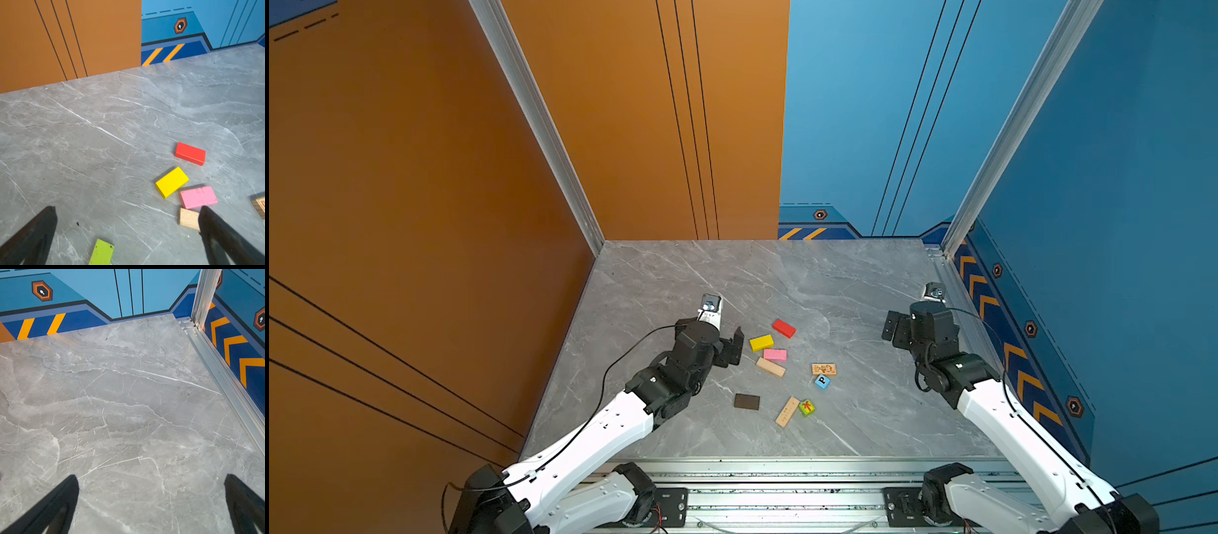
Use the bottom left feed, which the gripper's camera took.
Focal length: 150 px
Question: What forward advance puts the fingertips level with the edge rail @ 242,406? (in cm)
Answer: 24.0 cm.

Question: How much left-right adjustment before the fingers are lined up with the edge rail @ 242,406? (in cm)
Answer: Right 21.8 cm.

